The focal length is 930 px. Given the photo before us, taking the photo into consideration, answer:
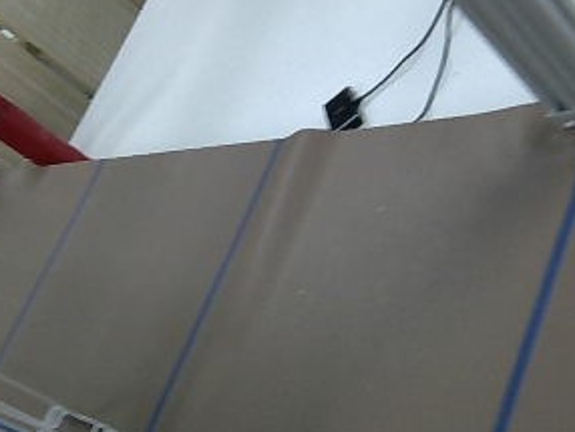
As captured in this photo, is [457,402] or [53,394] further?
[53,394]

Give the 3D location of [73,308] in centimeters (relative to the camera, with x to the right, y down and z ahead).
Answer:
(-27.5, 11.9, 117.6)

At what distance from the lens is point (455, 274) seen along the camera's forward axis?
771 millimetres

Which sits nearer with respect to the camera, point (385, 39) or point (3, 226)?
point (385, 39)

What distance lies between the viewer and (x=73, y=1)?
2.22 metres

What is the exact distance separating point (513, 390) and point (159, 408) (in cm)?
40.6

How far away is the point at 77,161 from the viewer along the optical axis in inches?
60.57

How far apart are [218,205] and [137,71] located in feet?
2.27

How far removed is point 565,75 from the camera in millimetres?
703

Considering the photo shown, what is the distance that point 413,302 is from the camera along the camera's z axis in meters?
0.79

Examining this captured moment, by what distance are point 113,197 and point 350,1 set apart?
43.2 centimetres

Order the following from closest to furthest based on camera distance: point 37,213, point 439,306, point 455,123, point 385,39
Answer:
point 439,306, point 455,123, point 385,39, point 37,213

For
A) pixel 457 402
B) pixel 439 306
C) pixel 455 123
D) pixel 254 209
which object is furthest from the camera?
pixel 254 209

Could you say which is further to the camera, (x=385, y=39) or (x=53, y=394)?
(x=385, y=39)

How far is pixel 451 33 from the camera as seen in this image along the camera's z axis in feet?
3.66

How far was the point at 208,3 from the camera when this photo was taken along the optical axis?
163.6 cm

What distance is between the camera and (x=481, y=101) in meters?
1.02

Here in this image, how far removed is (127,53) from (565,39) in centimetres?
122.2

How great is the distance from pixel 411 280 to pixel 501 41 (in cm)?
21.7

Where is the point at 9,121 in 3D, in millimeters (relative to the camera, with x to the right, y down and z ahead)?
(-456, -155, 1496)

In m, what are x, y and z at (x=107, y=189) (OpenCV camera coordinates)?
(-0.252, -0.037, 1.284)

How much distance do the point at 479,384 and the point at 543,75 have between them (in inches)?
9.37

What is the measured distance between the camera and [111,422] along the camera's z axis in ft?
3.25
